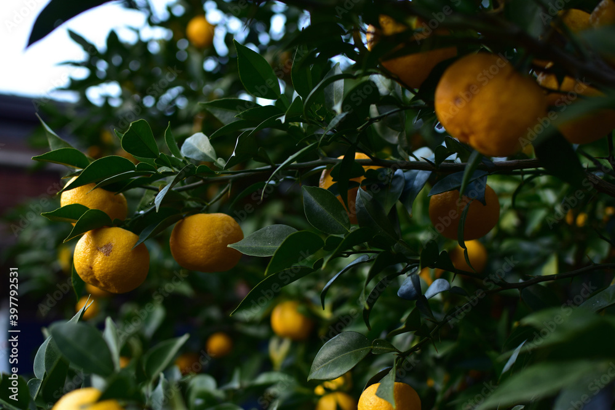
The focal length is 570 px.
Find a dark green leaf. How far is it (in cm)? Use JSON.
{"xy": [269, 291], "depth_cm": 49.5}
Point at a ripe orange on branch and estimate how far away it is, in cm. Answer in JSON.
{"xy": [488, 104], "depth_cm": 36.1}
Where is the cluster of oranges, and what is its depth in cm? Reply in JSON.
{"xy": [131, 260], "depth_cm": 53.3}
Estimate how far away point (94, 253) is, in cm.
52.9
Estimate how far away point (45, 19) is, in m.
0.35
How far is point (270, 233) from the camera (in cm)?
51.9
